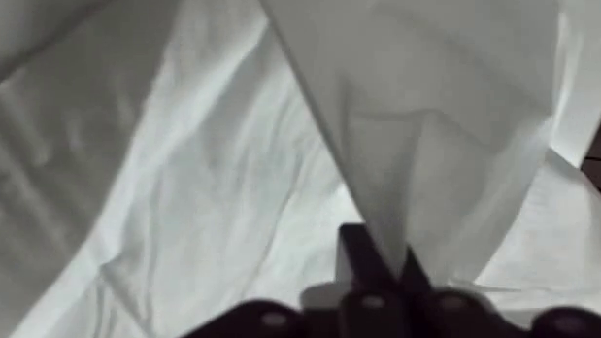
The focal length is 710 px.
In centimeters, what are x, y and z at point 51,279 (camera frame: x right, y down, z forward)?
(-6.4, 2.8, 17.8)

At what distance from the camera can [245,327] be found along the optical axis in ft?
0.380

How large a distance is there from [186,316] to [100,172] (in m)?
0.079

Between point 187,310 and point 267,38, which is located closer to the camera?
point 267,38

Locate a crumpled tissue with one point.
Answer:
(425,37)

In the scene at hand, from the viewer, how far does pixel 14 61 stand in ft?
0.472

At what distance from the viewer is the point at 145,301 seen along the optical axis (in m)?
0.213

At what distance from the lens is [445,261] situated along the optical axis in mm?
154

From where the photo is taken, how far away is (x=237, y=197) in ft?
0.727

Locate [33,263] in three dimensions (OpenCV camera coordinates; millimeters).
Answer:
(-66, 23, 170)

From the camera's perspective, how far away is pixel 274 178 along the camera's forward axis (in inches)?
9.05

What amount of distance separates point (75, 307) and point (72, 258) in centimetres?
2.0

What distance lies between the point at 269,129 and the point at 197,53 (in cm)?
4.6

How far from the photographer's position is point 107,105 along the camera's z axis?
16.3cm

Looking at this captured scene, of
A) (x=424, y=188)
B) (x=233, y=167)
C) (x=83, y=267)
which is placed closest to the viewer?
(x=424, y=188)

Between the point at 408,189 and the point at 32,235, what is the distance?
3.49 inches

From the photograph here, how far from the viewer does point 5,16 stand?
137 millimetres

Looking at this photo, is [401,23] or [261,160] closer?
[401,23]
